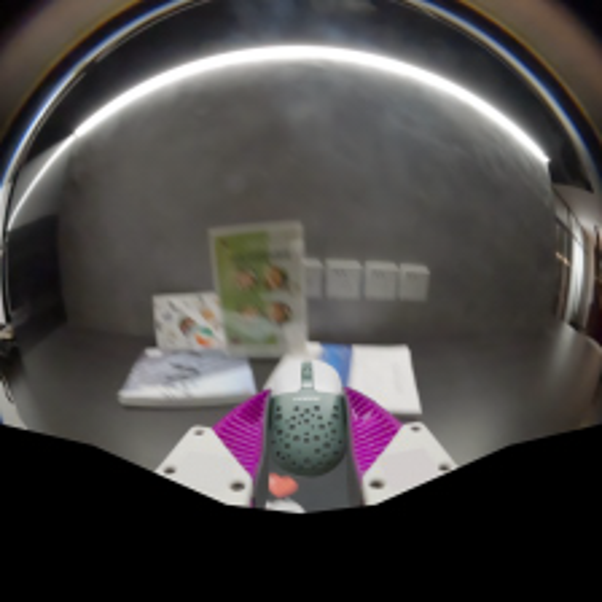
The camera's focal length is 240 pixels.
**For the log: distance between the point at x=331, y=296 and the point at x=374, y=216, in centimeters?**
Around 24.1 centimetres

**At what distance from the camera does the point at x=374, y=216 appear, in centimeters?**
Around 56.0 centimetres

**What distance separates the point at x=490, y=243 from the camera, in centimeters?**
Around 56.5 centimetres

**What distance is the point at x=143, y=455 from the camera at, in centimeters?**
Around 24.2 centimetres

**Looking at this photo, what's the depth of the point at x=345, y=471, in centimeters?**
Around 26.5 centimetres

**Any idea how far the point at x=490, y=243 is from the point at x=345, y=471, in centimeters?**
Around 76.9 centimetres

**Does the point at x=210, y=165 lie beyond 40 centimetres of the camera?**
Yep

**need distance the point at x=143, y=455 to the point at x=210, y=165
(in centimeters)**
Around 67.2 centimetres

